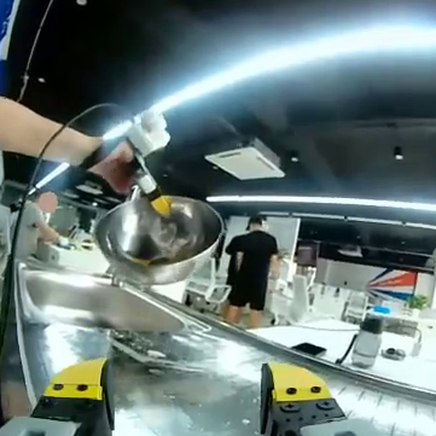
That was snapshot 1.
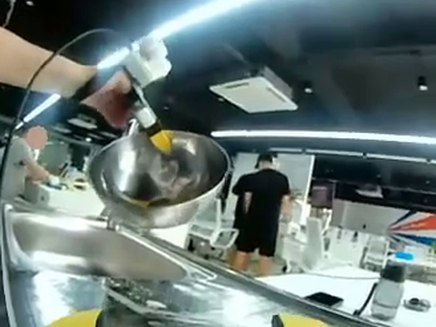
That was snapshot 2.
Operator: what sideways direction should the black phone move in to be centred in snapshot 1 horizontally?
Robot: left
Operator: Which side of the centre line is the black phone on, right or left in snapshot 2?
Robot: right
